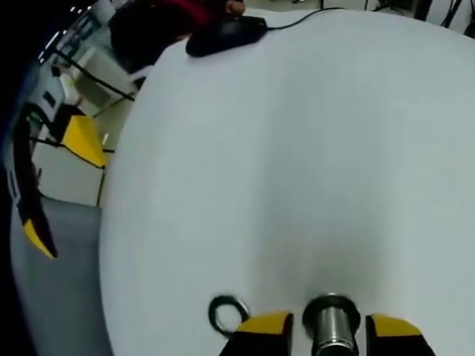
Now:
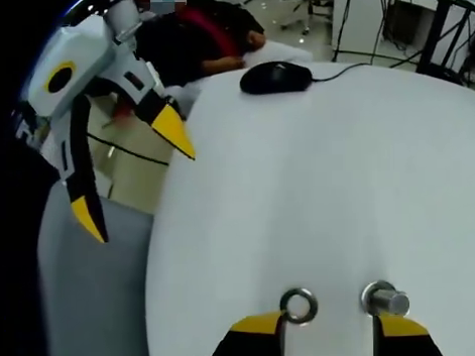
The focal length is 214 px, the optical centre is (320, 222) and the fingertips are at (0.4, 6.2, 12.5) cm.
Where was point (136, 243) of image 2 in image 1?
[91, 241]
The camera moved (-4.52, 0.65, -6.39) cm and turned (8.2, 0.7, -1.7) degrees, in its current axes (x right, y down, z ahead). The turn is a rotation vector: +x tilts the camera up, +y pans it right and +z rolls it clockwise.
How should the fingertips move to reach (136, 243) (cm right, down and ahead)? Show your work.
Same point in image 1: (91, 241)
Lens distortion: too large to triangulate
Estimated depth ≈ 20.0 cm
Right of the camera ≈ -23.7 cm
Down from the camera ≈ 2.7 cm
From the fingertips = (right, down, depth) - fingertips = (-23.7, 2.7, 20.0) - (0.4, 6.2, 12.5) = (-24.1, -3.5, 7.5) cm
Would the fingertips close on that exact spot? no
